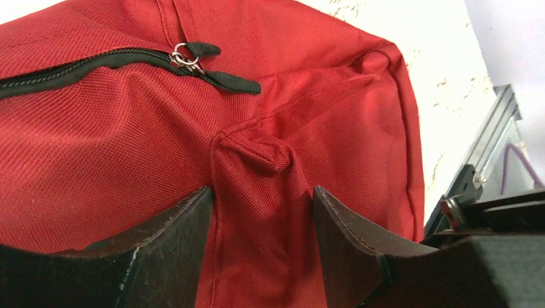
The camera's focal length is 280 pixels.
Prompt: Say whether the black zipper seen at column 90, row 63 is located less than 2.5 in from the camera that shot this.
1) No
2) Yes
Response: 1

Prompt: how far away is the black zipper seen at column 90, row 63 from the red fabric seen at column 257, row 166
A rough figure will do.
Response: 4 in

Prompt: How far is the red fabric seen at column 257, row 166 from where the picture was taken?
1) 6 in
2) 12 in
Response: 1

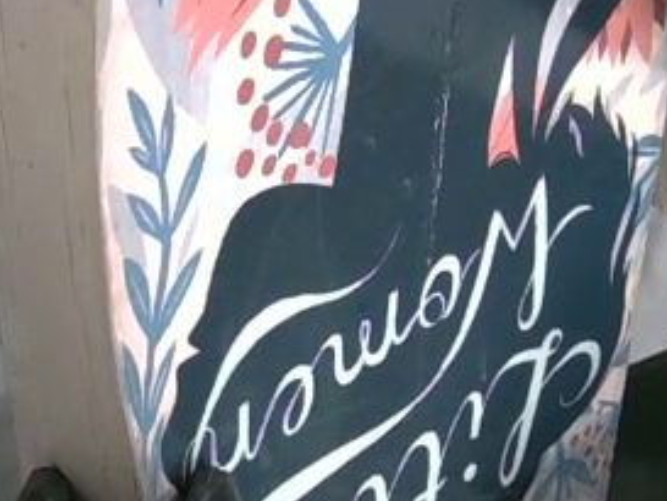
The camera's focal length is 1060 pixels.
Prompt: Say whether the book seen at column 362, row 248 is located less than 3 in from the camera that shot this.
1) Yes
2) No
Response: 2

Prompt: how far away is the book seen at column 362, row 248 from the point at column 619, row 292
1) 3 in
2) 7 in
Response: 1

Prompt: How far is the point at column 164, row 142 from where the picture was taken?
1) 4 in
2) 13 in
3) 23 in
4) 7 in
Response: 1

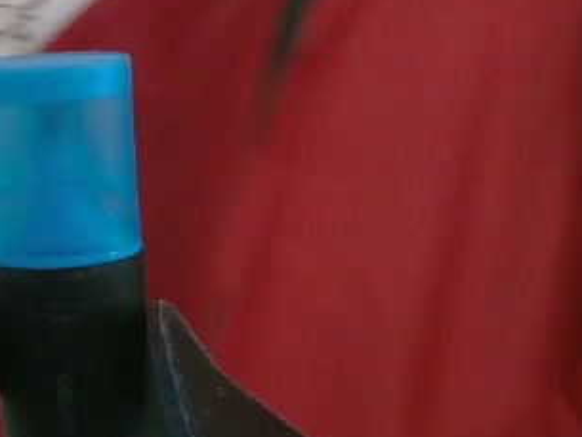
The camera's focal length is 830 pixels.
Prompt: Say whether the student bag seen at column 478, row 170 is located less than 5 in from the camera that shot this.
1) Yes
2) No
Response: 2

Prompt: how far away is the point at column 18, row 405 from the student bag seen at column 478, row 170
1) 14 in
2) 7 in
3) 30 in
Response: 2

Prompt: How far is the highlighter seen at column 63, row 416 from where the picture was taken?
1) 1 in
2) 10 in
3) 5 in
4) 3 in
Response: 3

